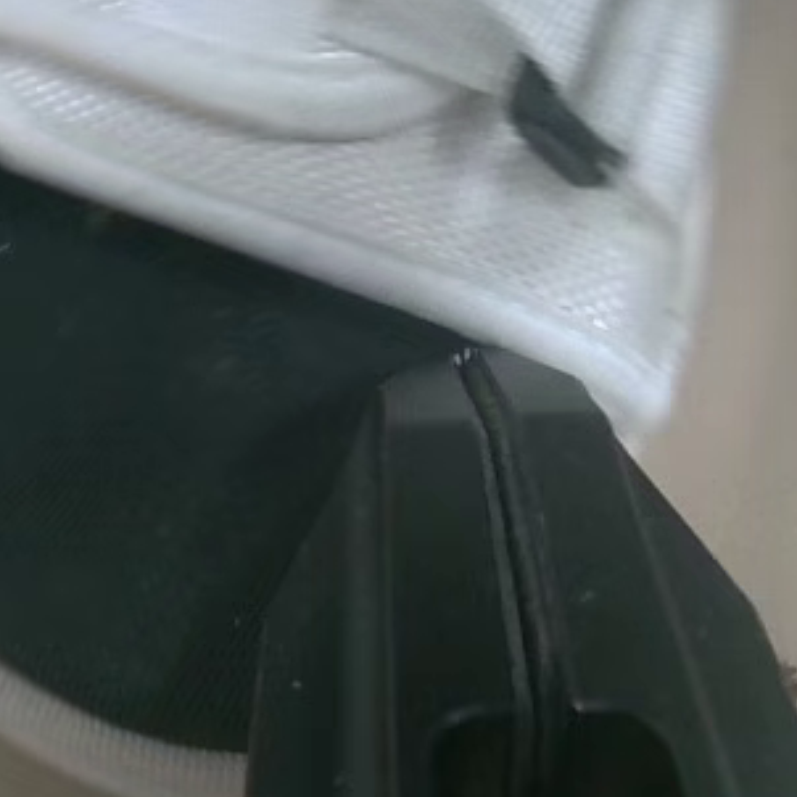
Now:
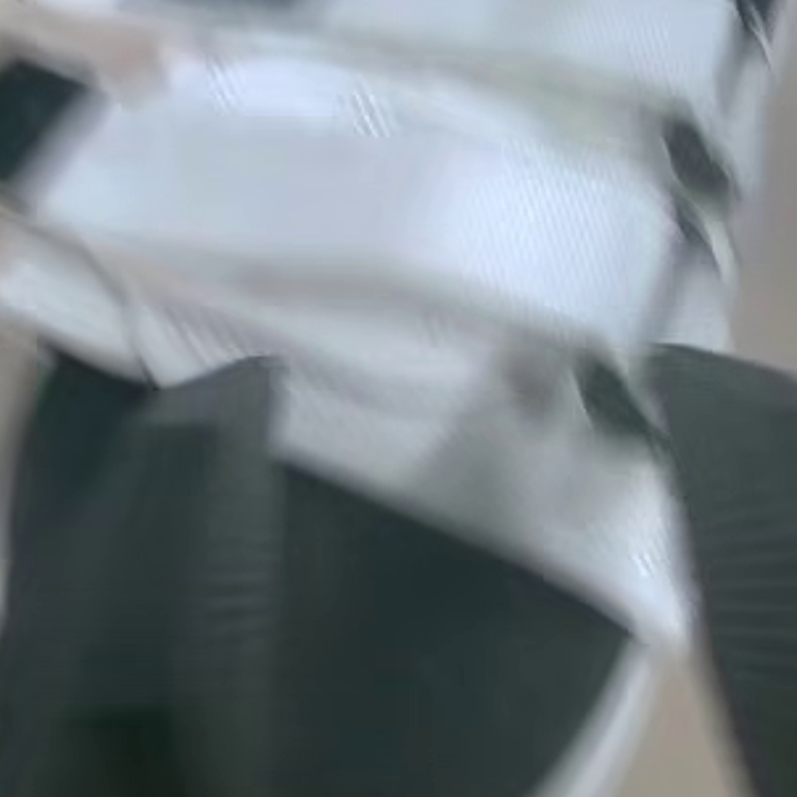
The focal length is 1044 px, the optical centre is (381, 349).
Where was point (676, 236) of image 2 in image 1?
out of view
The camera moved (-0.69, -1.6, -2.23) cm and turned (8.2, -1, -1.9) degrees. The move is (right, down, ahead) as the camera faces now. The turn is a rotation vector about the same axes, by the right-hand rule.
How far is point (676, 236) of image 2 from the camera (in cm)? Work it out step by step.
Same point in image 1: out of view, so can't triangulate
Depth by eye ≈ 13.4 cm
